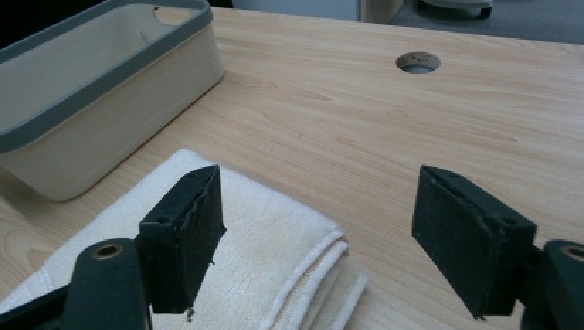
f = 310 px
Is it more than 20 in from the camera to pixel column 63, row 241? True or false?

false

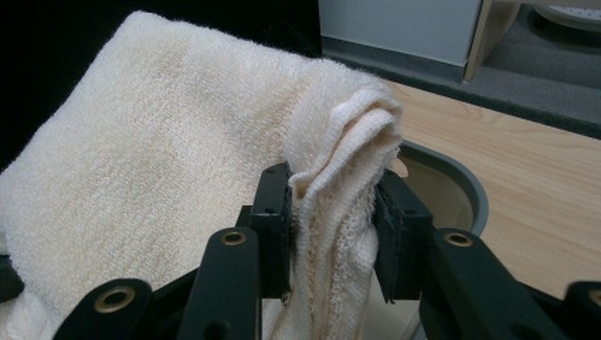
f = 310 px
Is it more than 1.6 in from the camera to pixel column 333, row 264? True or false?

true

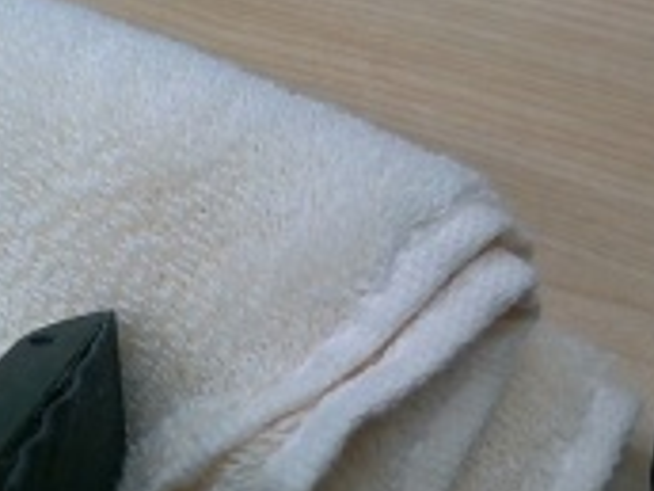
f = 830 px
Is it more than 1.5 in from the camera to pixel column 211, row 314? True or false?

true

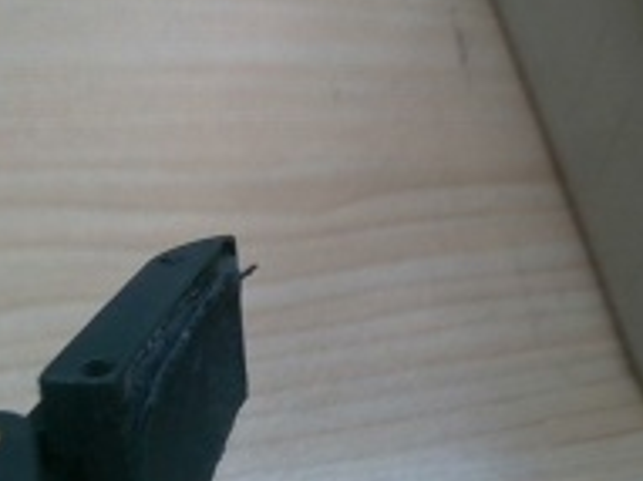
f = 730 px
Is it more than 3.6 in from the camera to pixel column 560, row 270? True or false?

true

